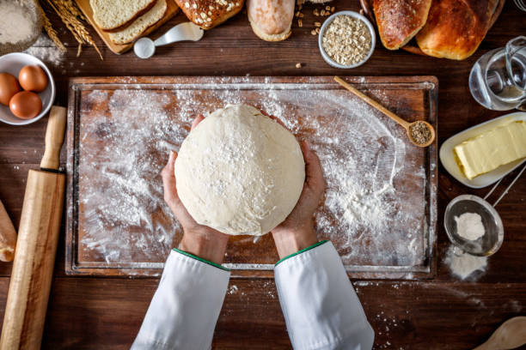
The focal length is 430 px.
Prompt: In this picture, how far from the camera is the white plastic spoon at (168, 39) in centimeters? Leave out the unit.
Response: 80.3

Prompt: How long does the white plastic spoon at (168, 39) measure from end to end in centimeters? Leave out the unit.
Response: 13.5

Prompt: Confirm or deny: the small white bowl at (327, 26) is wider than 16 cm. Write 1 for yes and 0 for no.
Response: 0

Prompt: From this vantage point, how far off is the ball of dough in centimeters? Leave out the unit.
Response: 62.4

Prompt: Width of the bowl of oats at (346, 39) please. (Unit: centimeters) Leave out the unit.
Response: 10.4

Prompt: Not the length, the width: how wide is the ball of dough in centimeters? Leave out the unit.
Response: 18.8

